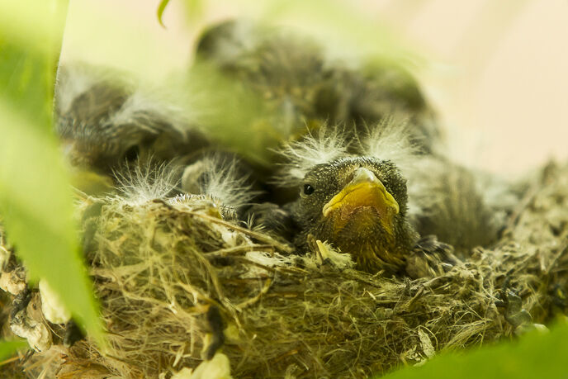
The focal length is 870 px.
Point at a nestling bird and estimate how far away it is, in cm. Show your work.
Pixel: (316, 81)
Edges: (200, 42), (436, 124)
Apparent size = sqrt((436 - 200)**2 + (124 - 42)**2) = 250 px
Actual size ~ 4.8 cm
Depth = focal length * actual size / apparent size = 870 * 4.8 / 250 = 16.7 cm
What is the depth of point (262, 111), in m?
0.156
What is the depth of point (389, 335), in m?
0.114
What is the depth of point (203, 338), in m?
0.106
